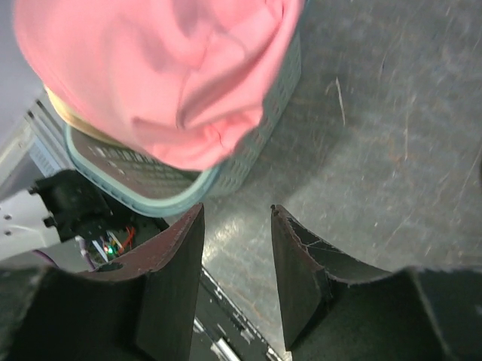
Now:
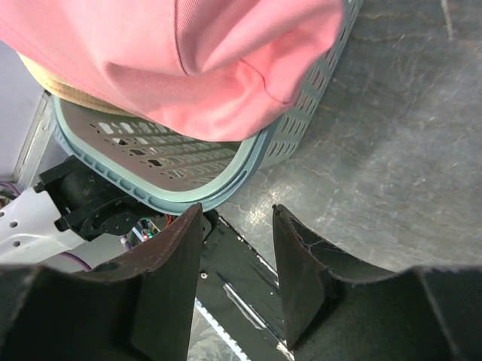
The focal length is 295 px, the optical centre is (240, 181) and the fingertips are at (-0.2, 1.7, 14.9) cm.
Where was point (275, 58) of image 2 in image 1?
[227, 125]
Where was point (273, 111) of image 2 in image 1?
[224, 156]
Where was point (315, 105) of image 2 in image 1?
[255, 156]
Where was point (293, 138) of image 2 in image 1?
[238, 176]
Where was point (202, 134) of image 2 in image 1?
[177, 164]
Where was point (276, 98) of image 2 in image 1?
[226, 148]
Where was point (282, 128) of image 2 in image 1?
[230, 168]
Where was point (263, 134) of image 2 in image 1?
[216, 169]
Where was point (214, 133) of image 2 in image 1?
[185, 164]
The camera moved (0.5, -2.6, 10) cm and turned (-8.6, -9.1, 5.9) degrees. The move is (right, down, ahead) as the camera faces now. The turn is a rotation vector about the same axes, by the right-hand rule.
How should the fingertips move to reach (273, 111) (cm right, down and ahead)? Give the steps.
In image 1: (224, 156)
Lens distortion: small
Without the rotation = (224, 156) rotated by (8.6, 9.1, -5.9) degrees = (266, 110)
Parallax in x = 266 − 273 = -7 px, too small to triangulate
Depth by eye ≈ 14.8 cm
Right of the camera = (x − centre x) × depth ÷ focal length = (273 − 240) × 14.8 ÷ 295 = 1.7 cm
Down from the camera = (y − centre y) × depth ÷ focal length = (111 − 181) × 14.8 ÷ 295 = -3.5 cm
Offset = (right, down, depth) − fingertips = (1.7, -3.5, 14.8) − (-0.2, 1.7, 14.9) = (1.9, -5.2, -0.1) cm
Between the fingers? no
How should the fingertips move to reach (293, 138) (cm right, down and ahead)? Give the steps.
In image 1: (238, 176)
Lens distortion: small
Without the rotation = (238, 176) rotated by (8.6, 9.1, -5.9) degrees = (283, 129)
Parallax in x = 283 − 293 = -10 px
Pixels from centre = 283 − 240 = 43 px
Depth = (focal length × move right − pixels from centre × move ahead) ÷ parallax = (295 × 0.5 − 43 × 10) ÷ (-10) = (147.5 − 430) ÷ (-10) = -282.5 ÷ (-10) = 28.2 cm
Right of the camera = (x − centre x) × depth ÷ focal length = (293 − 240) × 28.2 ÷ 295 = 5.1 cm
Down from the camera = (y − centre y) × depth ÷ focal length = (138 − 181) × 28.2 ÷ 295 = -4.1 cm
Offset = (right, down, depth) − fingertips = (5.1, -4.1, 28.2) − (-0.2, 1.7, 14.9) = (5.3, -5.8, 13.3) cm
Between the fingers? no
